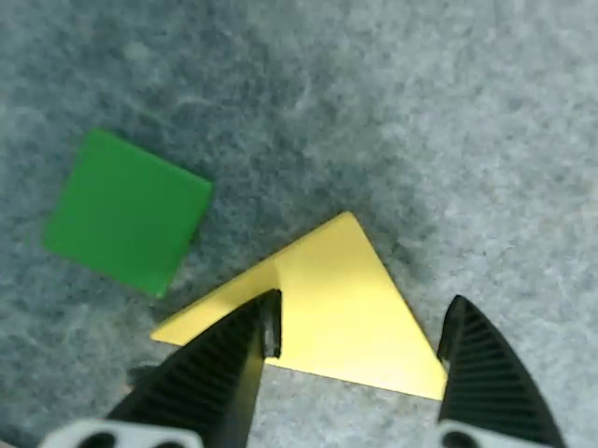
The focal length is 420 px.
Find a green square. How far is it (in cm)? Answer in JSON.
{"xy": [127, 224], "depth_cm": 11.5}
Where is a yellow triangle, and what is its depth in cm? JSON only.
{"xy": [318, 308], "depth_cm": 12.3}
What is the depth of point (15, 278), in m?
0.12
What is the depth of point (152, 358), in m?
0.13
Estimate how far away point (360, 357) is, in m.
0.13
